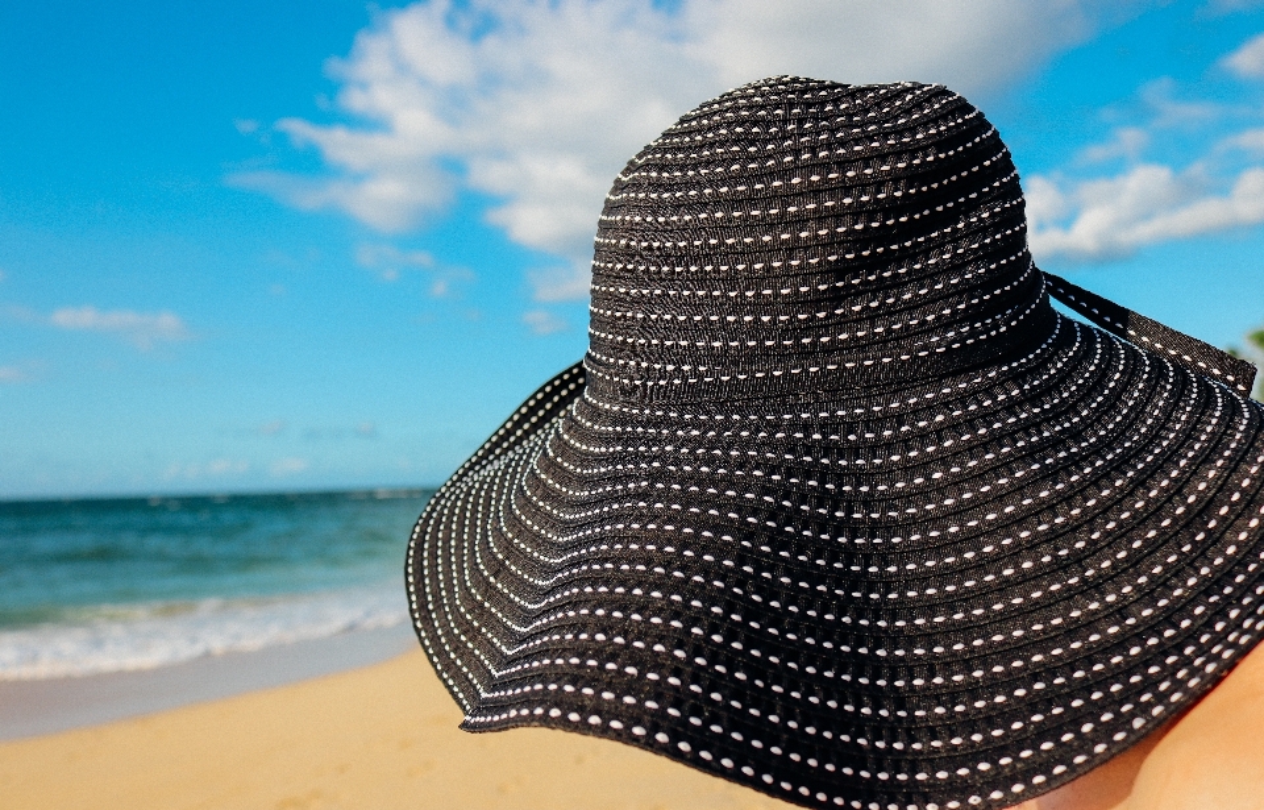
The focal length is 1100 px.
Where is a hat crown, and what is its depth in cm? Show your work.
Location: (810, 248)
Edges: (593, 287), (1023, 208)
Apparent size = √((1023 − 593)² + (287 − 208)²) = 437 px
Real size ≈ 18.0 cm
Depth = focal length × real size / apparent size = 1100 × 18.0 / 437 = 45.3 cm
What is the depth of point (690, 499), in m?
0.422
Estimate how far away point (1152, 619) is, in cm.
40.5
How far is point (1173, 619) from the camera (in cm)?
40.5
